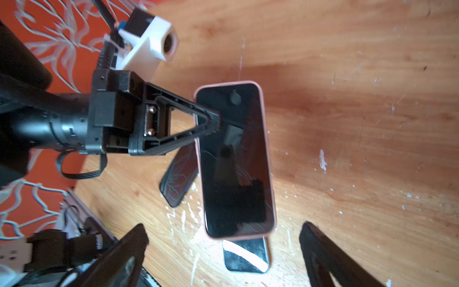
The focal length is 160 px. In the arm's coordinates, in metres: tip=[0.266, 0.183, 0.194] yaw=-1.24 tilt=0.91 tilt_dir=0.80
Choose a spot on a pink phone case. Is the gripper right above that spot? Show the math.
Pink phone case: at (243, 237)
Where the gripper would land: (262, 215)
Gap right in the image ≈ -0.019 m
Gap up in the image ≈ -0.019 m
Image right, in the arm's axes = (cos(yaw), sin(yaw)) = (cos(-1.24), sin(-1.24)) = (0.325, -0.946)
Image up, in the arm's axes = (-sin(yaw), cos(yaw)) = (0.946, 0.325)
Move = gap right · image right + gap up · image up = -0.019 · (0.325, -0.946) + (-0.019) · (0.946, 0.325) = (-0.024, 0.012) m
Target = tip + move = (0.266, 0.183) + (-0.024, 0.012) = (0.242, 0.195) m
Distance to move = √((-0.024)² + 0.012²) = 0.027 m
Lined up (within 0.02 m)? 0.027 ≥ 0.02, so no
